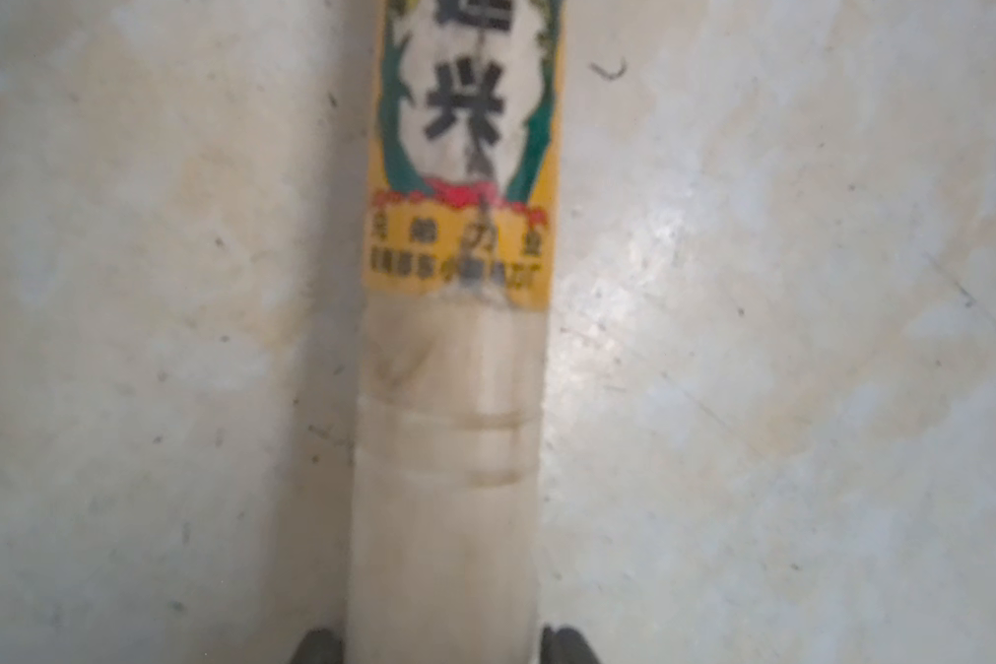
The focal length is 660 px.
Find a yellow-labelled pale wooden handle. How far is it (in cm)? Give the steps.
Position in the image: (464, 140)
Opposite edges: (364, 236), (554, 245)
Size in the image = sqrt((554 - 364)^2 + (245 - 236)^2) = 190 px
True size: about 2.2 cm
Depth = focal length * true size / size in the image = 660 * 2.2 / 190 = 7.6 cm
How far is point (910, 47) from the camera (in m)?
0.102
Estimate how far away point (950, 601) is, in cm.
11.7
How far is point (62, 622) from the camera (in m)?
0.085
